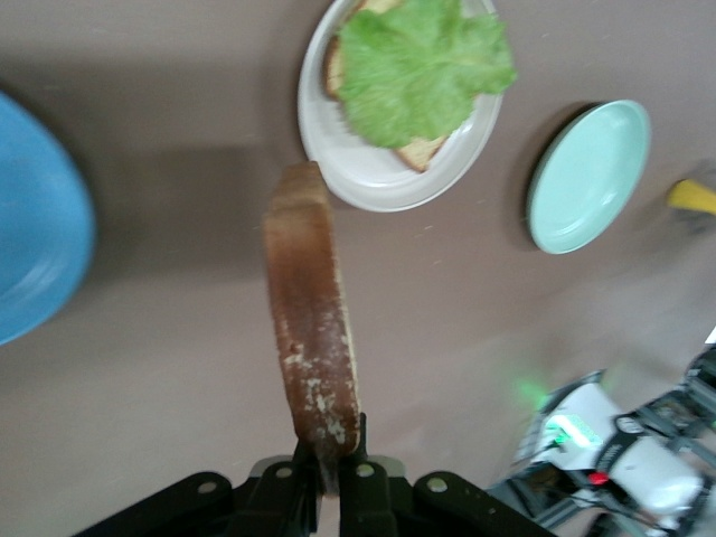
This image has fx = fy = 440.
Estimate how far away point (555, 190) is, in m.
0.550
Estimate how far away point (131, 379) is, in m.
0.394
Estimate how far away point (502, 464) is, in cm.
95.4
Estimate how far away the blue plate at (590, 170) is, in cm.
51.4
